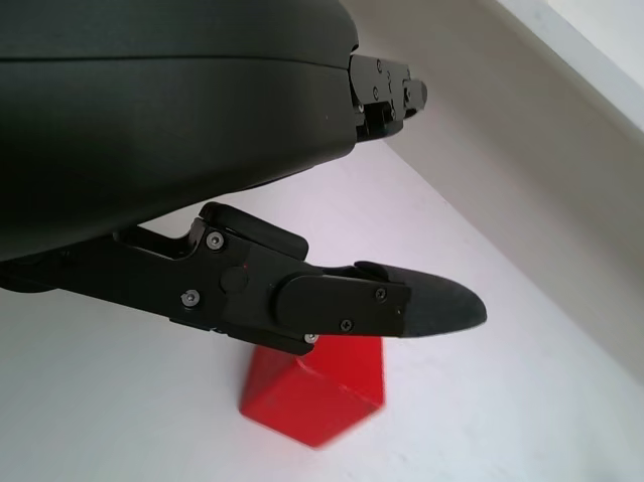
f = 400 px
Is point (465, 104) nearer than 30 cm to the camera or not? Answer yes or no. No
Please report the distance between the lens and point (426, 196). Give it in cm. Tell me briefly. Roughly 48.1 cm.
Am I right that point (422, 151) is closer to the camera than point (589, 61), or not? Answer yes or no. No
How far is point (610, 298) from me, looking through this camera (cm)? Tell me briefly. It's 48.3 cm away.
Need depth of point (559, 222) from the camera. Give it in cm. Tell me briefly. Approximately 48.3 cm.
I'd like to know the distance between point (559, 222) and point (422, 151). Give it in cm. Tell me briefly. Somewhere around 19.1 cm.
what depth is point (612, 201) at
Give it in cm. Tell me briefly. Looks like 44.8 cm.
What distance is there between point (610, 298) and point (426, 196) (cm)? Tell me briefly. 25.9 cm
